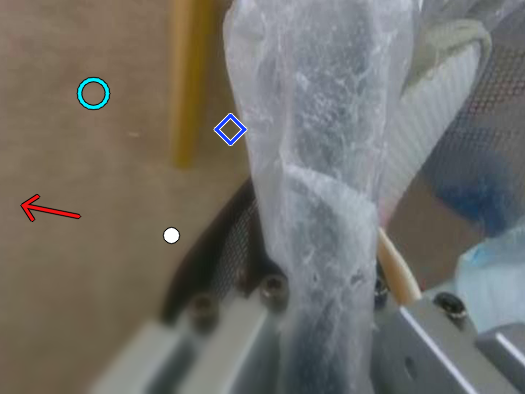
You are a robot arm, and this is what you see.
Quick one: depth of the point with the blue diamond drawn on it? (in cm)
56.0

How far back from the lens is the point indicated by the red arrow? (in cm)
41.5

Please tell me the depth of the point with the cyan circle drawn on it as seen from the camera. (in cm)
52.7

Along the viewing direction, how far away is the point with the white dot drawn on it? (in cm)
44.8

